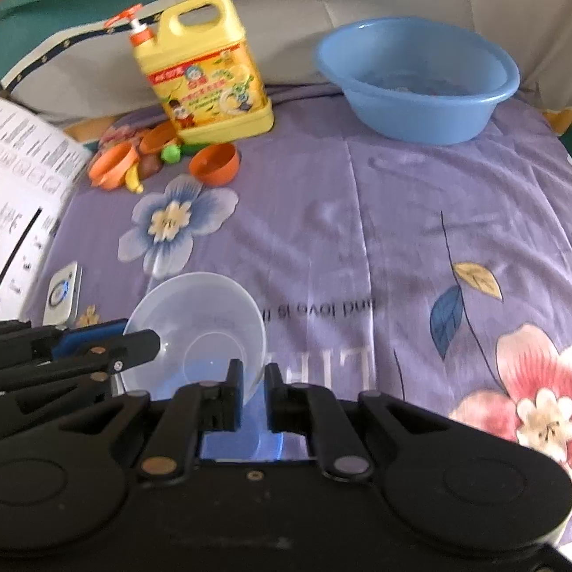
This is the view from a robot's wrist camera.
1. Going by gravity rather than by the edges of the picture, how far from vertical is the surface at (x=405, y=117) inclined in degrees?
around 24°
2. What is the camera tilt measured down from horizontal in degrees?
around 57°
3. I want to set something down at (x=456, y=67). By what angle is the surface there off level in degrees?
around 84°
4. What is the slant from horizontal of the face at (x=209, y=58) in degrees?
around 90°
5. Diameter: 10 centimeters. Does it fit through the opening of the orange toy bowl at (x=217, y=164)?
nope
